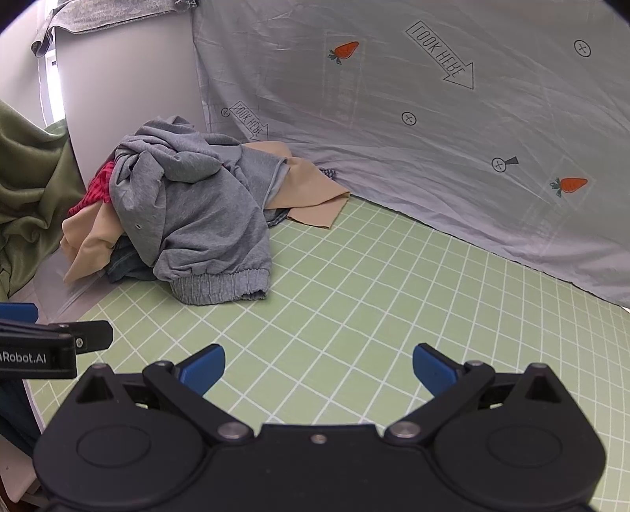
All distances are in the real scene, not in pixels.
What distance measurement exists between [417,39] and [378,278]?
1.323 feet

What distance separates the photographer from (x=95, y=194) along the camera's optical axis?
0.332 m

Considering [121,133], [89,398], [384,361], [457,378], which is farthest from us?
[121,133]

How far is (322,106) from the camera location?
21.79 inches

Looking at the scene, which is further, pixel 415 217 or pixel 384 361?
pixel 415 217

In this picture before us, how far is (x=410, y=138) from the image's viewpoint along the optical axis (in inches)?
19.50

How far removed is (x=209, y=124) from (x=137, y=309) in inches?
23.68

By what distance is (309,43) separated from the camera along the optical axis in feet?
1.423

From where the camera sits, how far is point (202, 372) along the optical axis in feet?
0.327

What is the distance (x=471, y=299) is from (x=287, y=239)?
0.302 meters

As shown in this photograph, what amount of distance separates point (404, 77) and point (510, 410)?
533mm

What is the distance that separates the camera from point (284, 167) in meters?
0.518

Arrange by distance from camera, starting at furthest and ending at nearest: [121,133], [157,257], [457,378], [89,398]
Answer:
1. [121,133]
2. [157,257]
3. [457,378]
4. [89,398]

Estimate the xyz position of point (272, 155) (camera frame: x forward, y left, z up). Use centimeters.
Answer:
(51.5, 8.9, 22.3)

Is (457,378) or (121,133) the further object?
(121,133)

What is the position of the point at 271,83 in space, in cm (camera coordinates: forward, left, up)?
(56.4, 11.2, 43.7)

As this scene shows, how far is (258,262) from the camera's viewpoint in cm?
38.9

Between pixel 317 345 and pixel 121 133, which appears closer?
pixel 317 345

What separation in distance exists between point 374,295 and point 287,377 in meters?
0.162

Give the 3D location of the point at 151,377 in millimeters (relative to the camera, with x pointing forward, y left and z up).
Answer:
(72, 49, -30)

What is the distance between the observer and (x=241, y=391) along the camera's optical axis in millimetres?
277

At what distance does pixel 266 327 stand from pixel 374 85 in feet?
1.509

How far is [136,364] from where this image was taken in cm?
29.1
